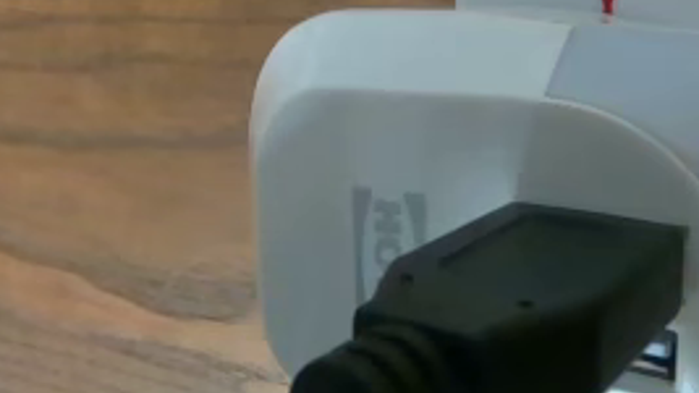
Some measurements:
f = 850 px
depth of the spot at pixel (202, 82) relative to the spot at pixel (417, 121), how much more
Depth-wise, the spot at pixel (202, 82) exceeds the spot at pixel (417, 121) by 0.091 meters.
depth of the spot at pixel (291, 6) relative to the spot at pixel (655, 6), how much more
Depth-wise, the spot at pixel (291, 6) exceeds the spot at pixel (655, 6) by 0.059 meters.
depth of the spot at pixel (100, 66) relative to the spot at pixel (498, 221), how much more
Depth-wise, the spot at pixel (100, 66) exceeds the spot at pixel (498, 221) by 0.115 meters.
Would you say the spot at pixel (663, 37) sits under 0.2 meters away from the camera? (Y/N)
Y.
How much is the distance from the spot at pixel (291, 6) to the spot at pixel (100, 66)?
The actual distance between the spot at pixel (291, 6) and the spot at pixel (100, 66) is close to 0.054 meters.
